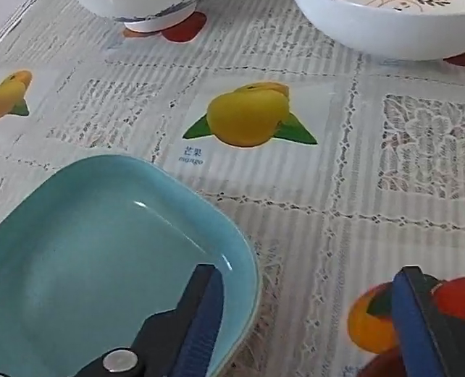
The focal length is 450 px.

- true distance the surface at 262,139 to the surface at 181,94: 3 inches.
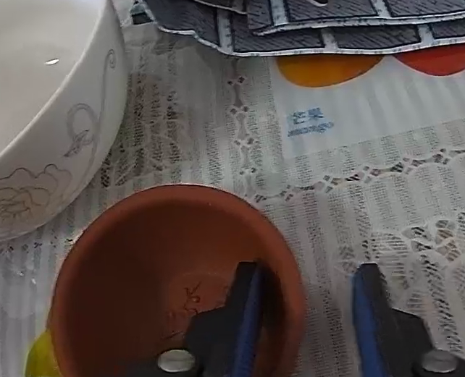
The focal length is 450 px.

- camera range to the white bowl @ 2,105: 8 inches.
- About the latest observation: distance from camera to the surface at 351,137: 6 inches.
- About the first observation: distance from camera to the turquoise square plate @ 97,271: 10 inches.
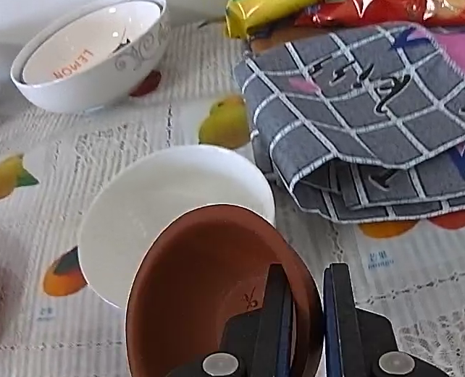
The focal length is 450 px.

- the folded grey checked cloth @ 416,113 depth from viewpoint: 12 inches.
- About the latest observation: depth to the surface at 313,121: 11 inches.
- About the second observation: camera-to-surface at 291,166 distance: 6 inches.
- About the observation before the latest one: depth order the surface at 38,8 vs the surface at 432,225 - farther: The surface at 38,8.
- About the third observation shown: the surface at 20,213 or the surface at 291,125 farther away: The surface at 20,213.
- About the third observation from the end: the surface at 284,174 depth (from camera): 11 inches.
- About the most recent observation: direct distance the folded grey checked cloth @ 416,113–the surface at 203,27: 13 inches.
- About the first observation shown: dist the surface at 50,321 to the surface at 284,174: 7 inches.
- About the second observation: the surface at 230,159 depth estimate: 6 inches.
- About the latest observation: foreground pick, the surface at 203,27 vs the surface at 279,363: The surface at 279,363.
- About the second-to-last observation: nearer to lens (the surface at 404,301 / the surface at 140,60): The surface at 404,301.
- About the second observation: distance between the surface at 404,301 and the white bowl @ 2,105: 8 inches.
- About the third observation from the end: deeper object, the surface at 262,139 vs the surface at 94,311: The surface at 262,139.
